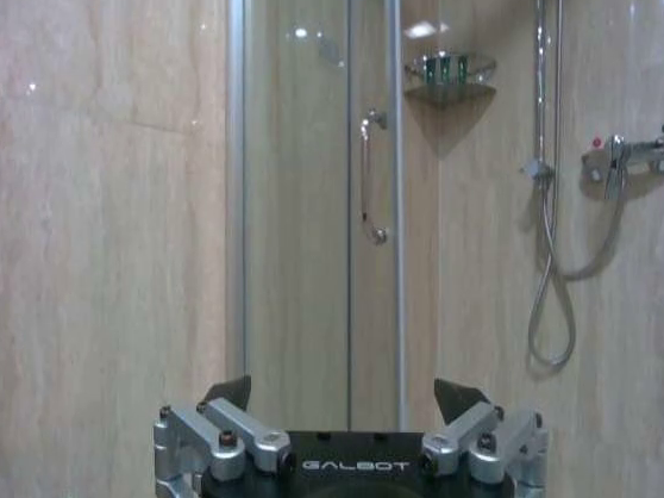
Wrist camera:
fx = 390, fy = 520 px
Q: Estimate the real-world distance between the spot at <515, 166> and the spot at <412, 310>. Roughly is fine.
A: 50 cm
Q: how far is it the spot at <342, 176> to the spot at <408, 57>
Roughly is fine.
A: 78 cm
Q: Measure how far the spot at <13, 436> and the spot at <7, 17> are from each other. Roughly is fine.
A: 55 cm
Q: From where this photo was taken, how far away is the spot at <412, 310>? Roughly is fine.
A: 135 cm
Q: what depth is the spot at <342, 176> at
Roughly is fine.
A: 67 cm
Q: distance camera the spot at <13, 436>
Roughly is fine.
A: 65 cm
